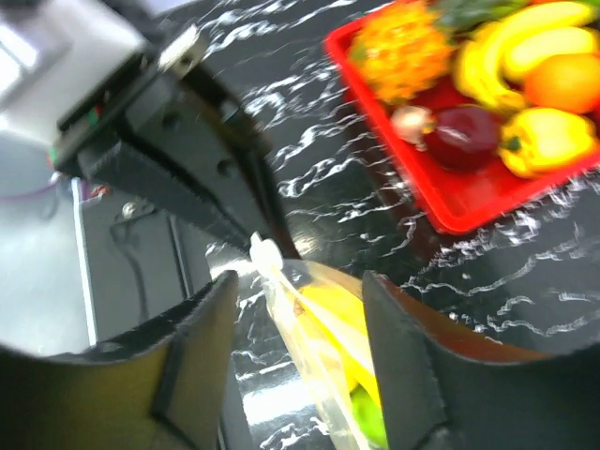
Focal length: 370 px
Depth-wise, of the point at (134, 423) and the point at (84, 120), the nearer is the point at (134, 423).
The z-distance from the camera to the point at (386, 396) is 10.7 centimeters.
The distance between the lens and the point at (382, 401) is 11.3 centimeters.
Taking depth into account, the point at (386, 396) and the point at (262, 389) are 34.4 centimeters apart.
In this image, the depth of the point at (398, 169) is roughly 47.3 centimeters.
The z-distance from the camera to the point at (67, 285) is 48.0 centimeters.
The distance between the lens and the point at (262, 389) is 41.6 centimeters.
